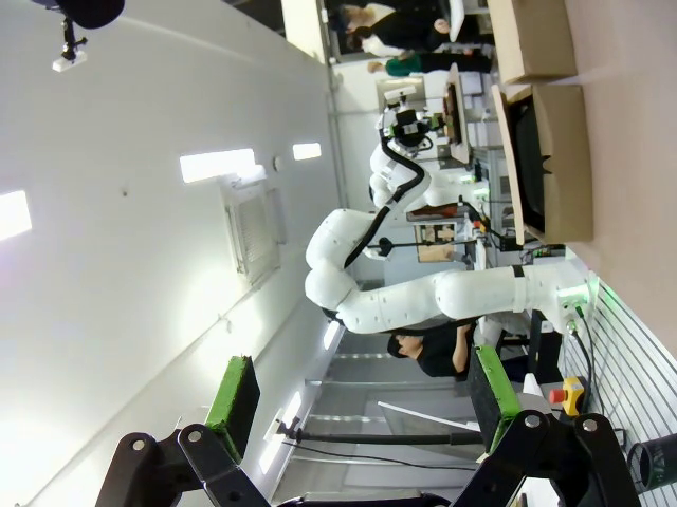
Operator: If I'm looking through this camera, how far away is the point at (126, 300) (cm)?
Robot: 180.9 cm
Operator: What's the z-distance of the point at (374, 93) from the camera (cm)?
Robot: 573.8 cm
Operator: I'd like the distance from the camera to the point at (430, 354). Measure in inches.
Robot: 115.4 in
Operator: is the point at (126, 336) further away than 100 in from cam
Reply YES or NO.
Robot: NO
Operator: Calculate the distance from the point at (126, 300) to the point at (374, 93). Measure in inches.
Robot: 203.1 in
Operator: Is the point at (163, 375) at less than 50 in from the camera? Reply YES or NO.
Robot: NO
